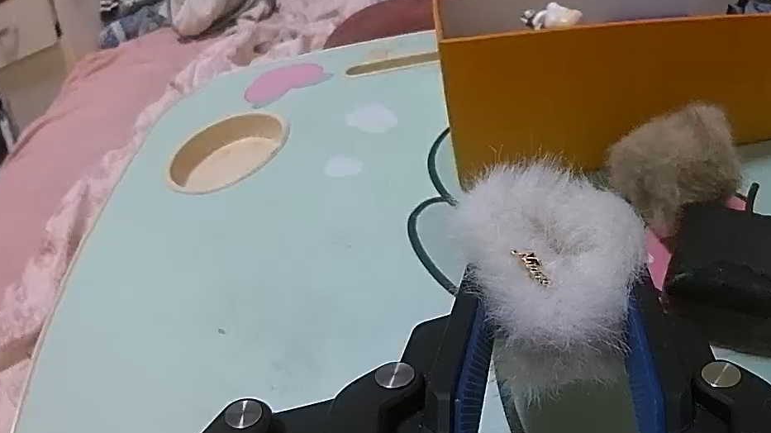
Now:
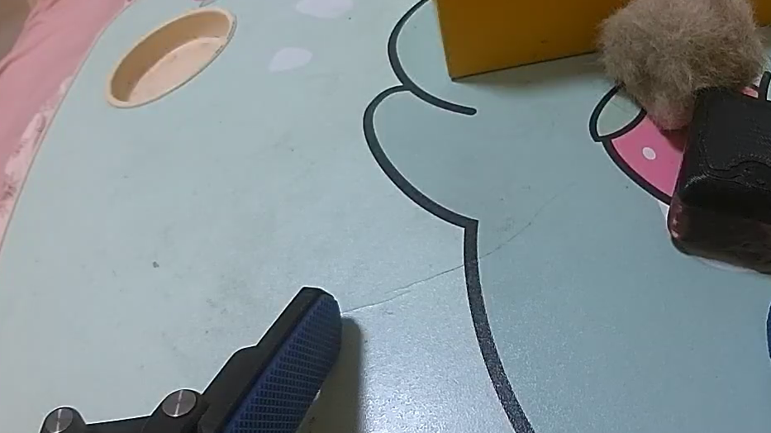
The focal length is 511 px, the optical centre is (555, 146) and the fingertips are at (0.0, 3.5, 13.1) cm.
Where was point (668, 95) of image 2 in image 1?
[662, 209]
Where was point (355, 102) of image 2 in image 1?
[400, 209]
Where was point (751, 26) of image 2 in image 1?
[730, 149]
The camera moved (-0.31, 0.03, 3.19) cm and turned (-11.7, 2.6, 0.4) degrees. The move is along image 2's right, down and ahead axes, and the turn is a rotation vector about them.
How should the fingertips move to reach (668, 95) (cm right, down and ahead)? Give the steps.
Same point in image 1: (662, 209)
Lens distortion: small
Corrected for the turn = (662, 209) rotated by (11.7, -2.6, -0.4) degrees = (638, 103)
Disparity in x = 638 - 668 = -30 px
Pixels from centre = 638 - 555 = 83 px
Depth = (focal length · move right - pixels from centre · move ahead) / disparity = (511 · (-0.31) - 83 · 3.19) / (-30) = (-158.41 - 264.77) / (-30) = -423.18 / (-30) = 14.1 cm
Right of the camera = (x - centre x) · depth / focal length = (668 - 555) · 14.1 / 511 = 3.1 cm
Down from the camera = (y - centre y) · depth / focal length = (95 - 146) · 14.1 / 511 = -1.4 cm
From the fingertips = (right, down, depth) - fingertips = (3.1, -1.4, 14.1) - (0.0, 3.5, 13.1) = (3.1, -4.9, 1.0) cm
Between the fingers? no
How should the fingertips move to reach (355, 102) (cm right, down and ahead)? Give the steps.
Same point in image 1: (400, 209)
Lens distortion: too large to triangulate
Estimated depth ≈ 16.7 cm
Right of the camera ≈ -6.9 cm
Down from the camera ≈ -1.5 cm
From the fingertips = (right, down, depth) - fingertips = (-6.9, -1.5, 16.7) - (0.0, 3.5, 13.1) = (-6.9, -5.0, 3.6) cm
Between the fingers? no
